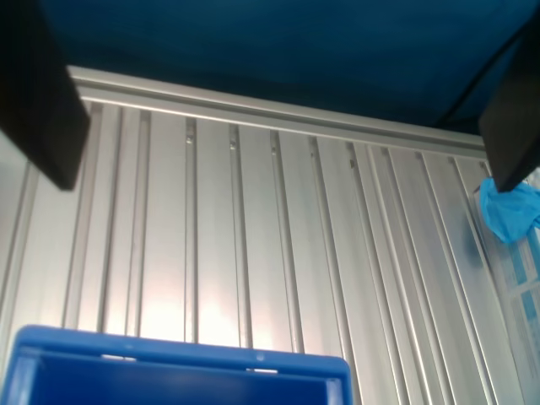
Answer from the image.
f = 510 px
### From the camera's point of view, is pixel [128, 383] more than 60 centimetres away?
no

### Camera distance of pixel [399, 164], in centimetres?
52.3 centimetres

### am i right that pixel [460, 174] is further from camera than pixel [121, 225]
yes

